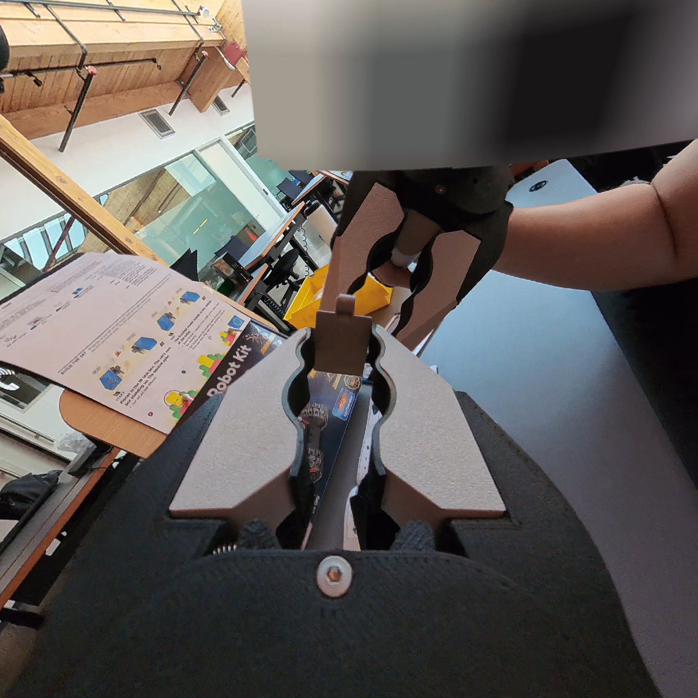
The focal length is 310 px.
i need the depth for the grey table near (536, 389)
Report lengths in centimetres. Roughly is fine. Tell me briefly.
The grey table near (536, 389) sits 37 centimetres from the camera.
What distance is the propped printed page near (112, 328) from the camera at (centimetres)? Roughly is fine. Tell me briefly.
The range from the camera to the propped printed page near (112, 328) is 50 centimetres.
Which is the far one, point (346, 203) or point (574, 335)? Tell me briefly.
Of point (346, 203) and point (574, 335), the more remote from the camera is point (574, 335).
